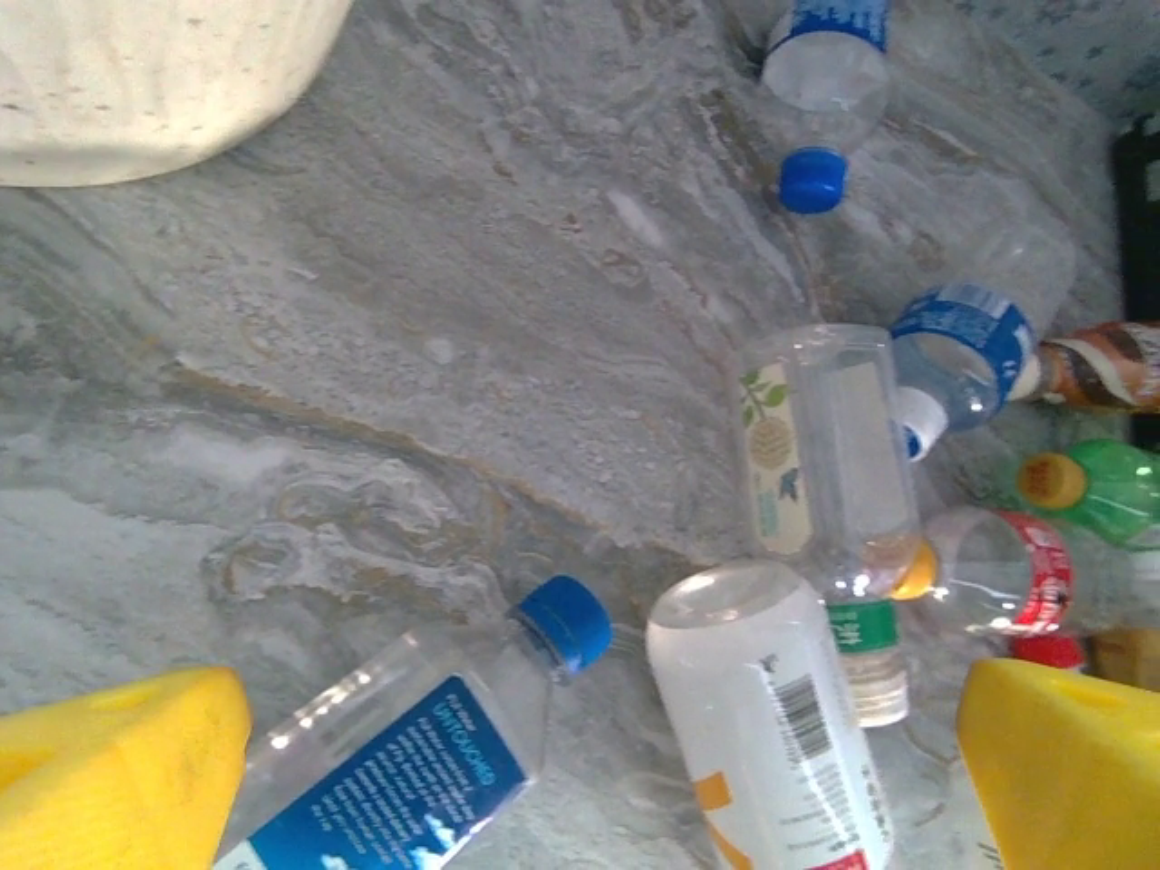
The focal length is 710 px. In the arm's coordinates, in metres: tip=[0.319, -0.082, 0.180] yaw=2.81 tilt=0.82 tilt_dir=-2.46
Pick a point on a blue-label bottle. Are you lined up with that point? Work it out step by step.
Blue-label bottle: at (390, 763)
Going straight down, the gripper lands at: (356, 638)
Offset right in the image ≈ 0.001 m
Offset up in the image ≈ -0.029 m
Image right, in the arm's axes = (cos(yaw), sin(yaw)) = (cos(2.81), sin(2.81)) = (-0.946, 0.326)
Image up, in the arm's axes = (-sin(yaw), cos(yaw)) = (-0.326, -0.946)
Move = offset right * image right + offset up * image up = 0.001 * (-0.946, 0.326) + (-0.029) * (-0.326, -0.946) = (0.009, 0.028) m
Target = tip + move = (0.319, -0.082) + (0.009, 0.028) = (0.328, -0.054) m
Distance to move = sqrt(0.009^2 + 0.028^2) = 0.029 m
Lined up (within 0.02 m)? 0.029 >= 0.02, so no
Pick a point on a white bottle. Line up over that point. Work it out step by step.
White bottle: at (780, 727)
Going straight down, the gripper lands at: (356, 638)
Offset right in the image ≈ 0.124 m
Offset up in the image ≈ -0.029 m
Image right, in the arm's axes = (cos(yaw), sin(yaw)) = (cos(2.81), sin(2.81)) = (-0.946, 0.326)
Image up, in the arm's axes = (-sin(yaw), cos(yaw)) = (-0.326, -0.946)
Move = offset right * image right + offset up * image up = 0.124 * (-0.946, 0.326) + (-0.029) * (-0.326, -0.946) = (-0.108, 0.068) m
Target = tip + move = (0.319, -0.082) + (-0.108, 0.068) = (0.211, -0.014) m
Distance to move = sqrt((-0.108)^2 + 0.068^2) = 0.128 m
Lined up to begin with (within 0.02 m)? 0.128 >= 0.02, so no
